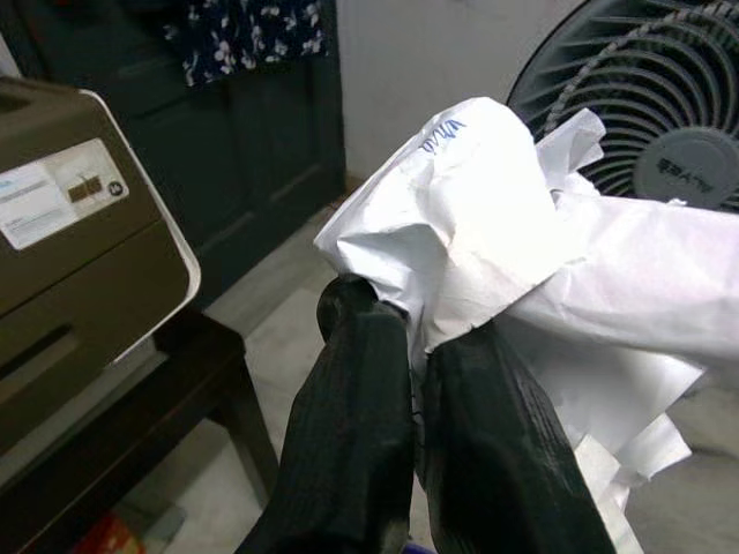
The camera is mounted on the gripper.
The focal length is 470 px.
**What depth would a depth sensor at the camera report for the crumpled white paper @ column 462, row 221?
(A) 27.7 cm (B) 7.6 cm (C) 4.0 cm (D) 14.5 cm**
B

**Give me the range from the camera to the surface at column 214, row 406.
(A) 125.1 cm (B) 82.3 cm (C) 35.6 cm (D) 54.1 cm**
D

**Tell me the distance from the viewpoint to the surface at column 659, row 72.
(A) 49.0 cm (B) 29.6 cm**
B

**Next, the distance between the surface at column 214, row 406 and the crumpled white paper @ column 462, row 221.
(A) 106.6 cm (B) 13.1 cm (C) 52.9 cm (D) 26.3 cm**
C

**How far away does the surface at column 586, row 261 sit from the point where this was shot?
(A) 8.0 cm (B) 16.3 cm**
A

